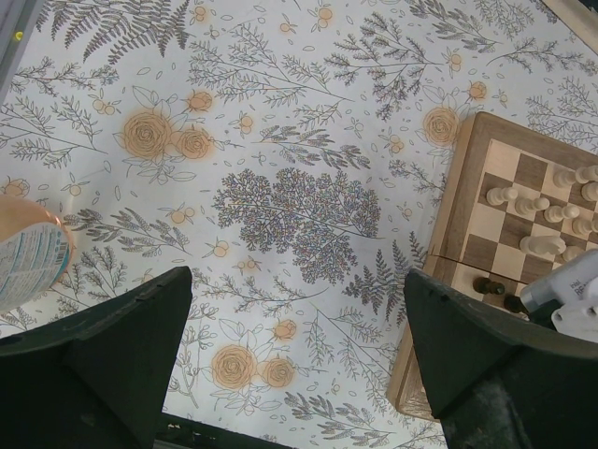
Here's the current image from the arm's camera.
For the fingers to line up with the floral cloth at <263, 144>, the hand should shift 0.03 m left.
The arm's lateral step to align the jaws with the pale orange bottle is 0.18 m left.
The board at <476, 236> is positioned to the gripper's right.
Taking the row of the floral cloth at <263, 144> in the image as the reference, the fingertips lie below it.
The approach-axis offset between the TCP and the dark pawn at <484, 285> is 0.09 m.
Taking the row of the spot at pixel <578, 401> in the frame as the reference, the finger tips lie above it.
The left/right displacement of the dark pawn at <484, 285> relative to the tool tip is 0.17 m right.
